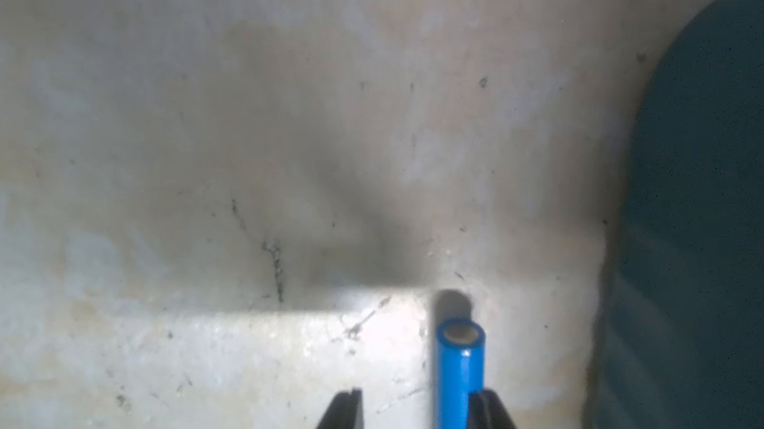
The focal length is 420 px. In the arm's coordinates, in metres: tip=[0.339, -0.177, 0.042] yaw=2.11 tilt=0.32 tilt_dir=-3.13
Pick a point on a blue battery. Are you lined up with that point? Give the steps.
Blue battery: pixel (453, 407)
Where the gripper would land: (413, 339)
Error right in the picture ≈ 0.008 m
Error up in the picture ≈ -0.013 m
Picture right, in the arm's axes = (cos(yaw), sin(yaw)) = (cos(2.11), sin(2.11)) = (-0.513, 0.858)
Picture up, in the arm's axes = (-sin(yaw), cos(yaw)) = (-0.858, -0.513)
Move = error right · picture right + error up · picture up = 0.008 · (-0.513, 0.858) + (-0.013) · (-0.858, -0.513) = (0.007, 0.014) m
Goal = tip + move = (0.339, -0.177) + (0.007, 0.014) = (0.346, -0.163) m
Length of the move = √(0.007² + 0.014²) = 0.016 m
Lined up (within 0.02 m)? 0.016 < 0.02, so yes
